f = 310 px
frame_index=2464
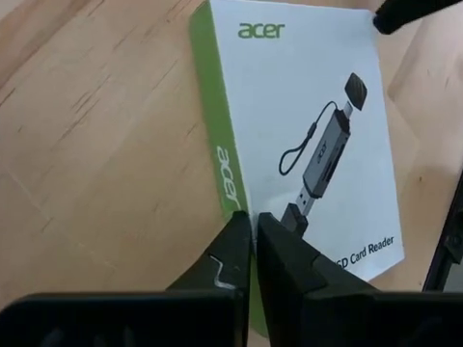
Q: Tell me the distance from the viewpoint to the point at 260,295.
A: Roughly 0.095 m from the viewpoint.
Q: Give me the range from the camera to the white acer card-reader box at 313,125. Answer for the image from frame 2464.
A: The depth is 0.110 m.
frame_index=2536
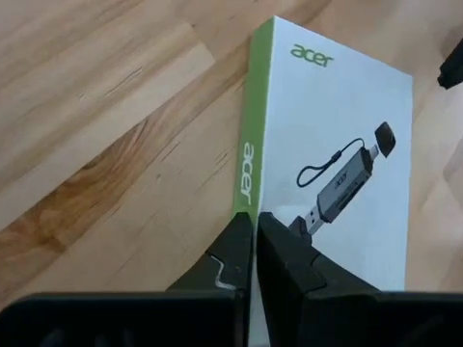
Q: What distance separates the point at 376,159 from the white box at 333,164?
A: It comes to 0.021 m.
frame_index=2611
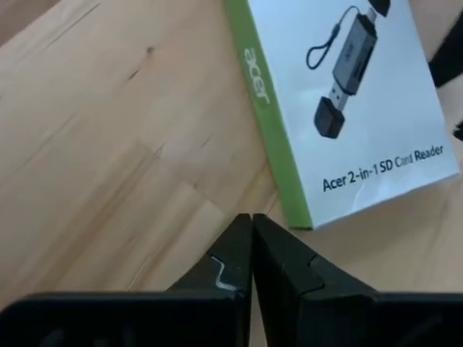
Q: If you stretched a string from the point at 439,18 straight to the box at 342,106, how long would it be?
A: Just about 0.111 m.
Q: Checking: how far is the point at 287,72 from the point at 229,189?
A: Estimated: 0.045 m.
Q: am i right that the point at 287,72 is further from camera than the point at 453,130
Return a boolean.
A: false
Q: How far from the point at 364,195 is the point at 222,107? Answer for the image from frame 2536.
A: Around 0.061 m.
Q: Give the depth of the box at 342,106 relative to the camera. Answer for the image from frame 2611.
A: Its depth is about 0.114 m.
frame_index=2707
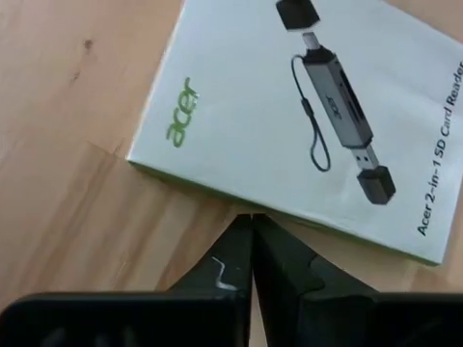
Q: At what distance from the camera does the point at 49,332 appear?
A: It's about 0.035 m away.
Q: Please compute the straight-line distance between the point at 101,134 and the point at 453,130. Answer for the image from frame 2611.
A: 0.170 m
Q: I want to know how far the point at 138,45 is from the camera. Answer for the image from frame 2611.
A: The depth is 0.107 m.
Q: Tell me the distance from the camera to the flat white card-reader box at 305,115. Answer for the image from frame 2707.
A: The flat white card-reader box at 305,115 sits about 0.112 m away.
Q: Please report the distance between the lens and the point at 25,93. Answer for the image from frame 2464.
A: Somewhere near 0.076 m.
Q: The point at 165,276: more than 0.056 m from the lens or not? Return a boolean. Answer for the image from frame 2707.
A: true
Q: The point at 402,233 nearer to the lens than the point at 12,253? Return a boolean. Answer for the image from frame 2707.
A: false
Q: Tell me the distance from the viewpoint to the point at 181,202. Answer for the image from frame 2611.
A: 0.105 m or so.
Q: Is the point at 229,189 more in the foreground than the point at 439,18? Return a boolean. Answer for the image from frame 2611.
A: true
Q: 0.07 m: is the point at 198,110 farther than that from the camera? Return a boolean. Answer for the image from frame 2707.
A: true
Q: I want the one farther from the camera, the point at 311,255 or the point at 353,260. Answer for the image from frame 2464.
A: The point at 353,260 is further.
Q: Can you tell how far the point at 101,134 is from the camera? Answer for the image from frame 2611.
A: 0.099 m or so.
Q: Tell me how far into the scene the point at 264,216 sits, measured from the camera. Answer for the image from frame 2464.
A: It's 0.100 m away.
